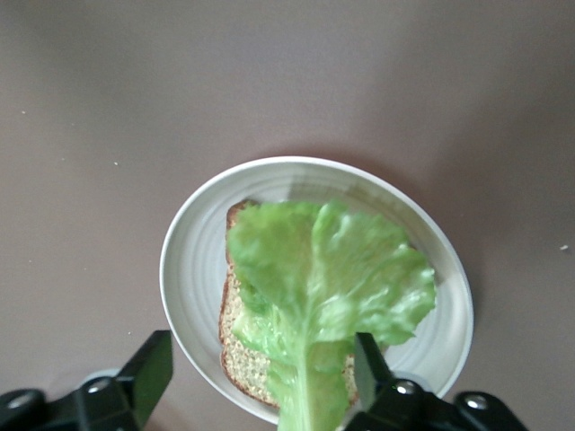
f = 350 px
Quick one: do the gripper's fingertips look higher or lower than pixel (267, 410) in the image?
higher
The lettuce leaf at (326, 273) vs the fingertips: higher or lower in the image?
higher
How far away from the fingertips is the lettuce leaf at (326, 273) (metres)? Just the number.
0.053
